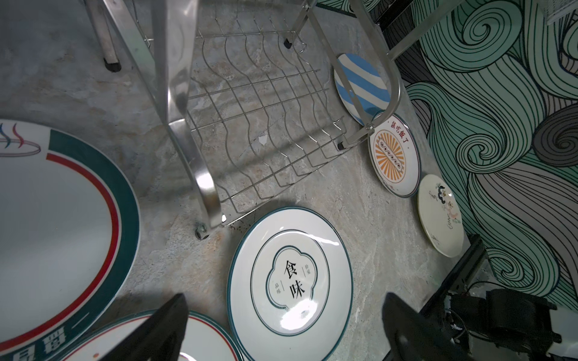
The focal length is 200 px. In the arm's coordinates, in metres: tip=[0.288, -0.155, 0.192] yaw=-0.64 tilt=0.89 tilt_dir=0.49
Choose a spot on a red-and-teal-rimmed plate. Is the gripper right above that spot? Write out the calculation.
Red-and-teal-rimmed plate: pixel (71, 217)
Going straight down, the gripper lands at: (213, 273)
Error right in the picture ≈ -0.141 m
Error up in the picture ≈ 0.054 m
Picture right, in the arm's axes = (cos(yaw), sin(yaw)) = (cos(-0.64), sin(-0.64)) = (0.802, -0.597)
Picture up, in the arm's axes = (-sin(yaw), cos(yaw)) = (0.597, 0.802)
Move = error right × picture right + error up × picture up = -0.141 × (0.802, -0.597) + 0.054 × (0.597, 0.802) = (-0.081, 0.127) m
Goal = tip + move = (0.288, -0.155) + (-0.081, 0.127) = (0.207, -0.028) m
Distance to move = √((-0.081)² + 0.127²) = 0.151 m
Lined up (within 0.02 m)? 0.151 ≥ 0.02, so no
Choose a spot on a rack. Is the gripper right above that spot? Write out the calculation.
Rack: pixel (253, 131)
Going straight down, the gripper lands at: (213, 273)
Error right in the picture ≈ 0.044 m
Error up in the picture ≈ 0.201 m
Picture right, in the arm's axes = (cos(yaw), sin(yaw)) = (cos(-0.64), sin(-0.64)) = (0.802, -0.597)
Picture up, in the arm's axes = (-sin(yaw), cos(yaw)) = (0.597, 0.802)
Move = error right × picture right + error up × picture up = 0.044 × (0.802, -0.597) + 0.201 × (0.597, 0.802) = (0.155, 0.135) m
Goal = tip + move = (0.288, -0.155) + (0.155, 0.135) = (0.443, -0.020) m
Distance to move = √(0.155² + 0.135²) = 0.206 m
Lined up (within 0.02 m)? 0.206 ≥ 0.02, so no
